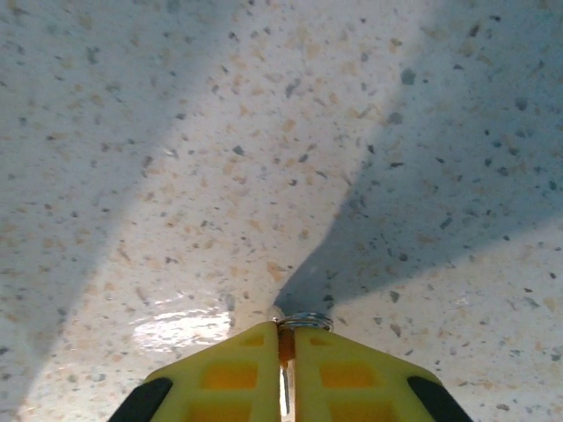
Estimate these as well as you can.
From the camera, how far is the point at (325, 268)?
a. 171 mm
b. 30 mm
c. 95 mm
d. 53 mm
c

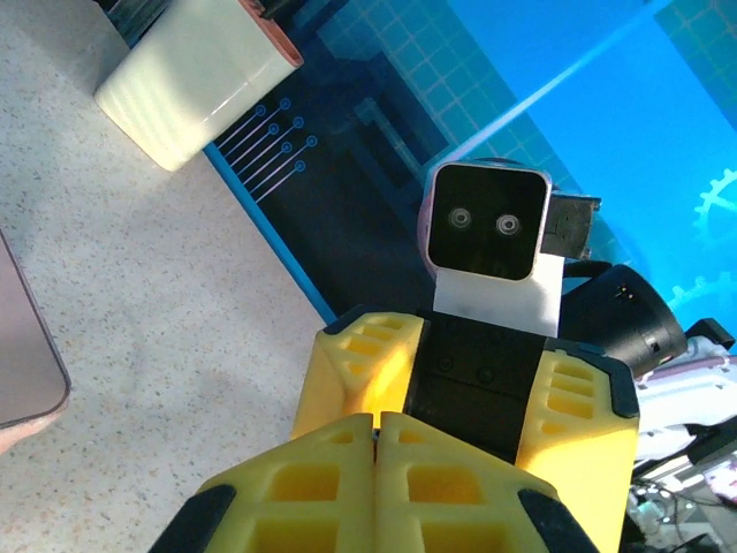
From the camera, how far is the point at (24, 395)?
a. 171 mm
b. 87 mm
a

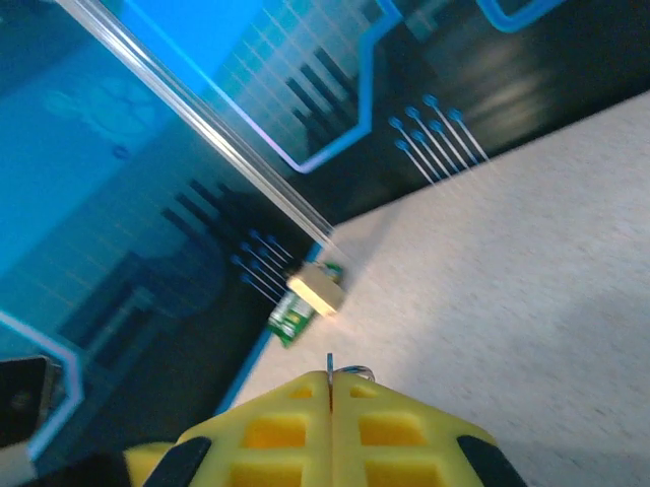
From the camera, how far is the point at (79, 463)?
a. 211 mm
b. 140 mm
a

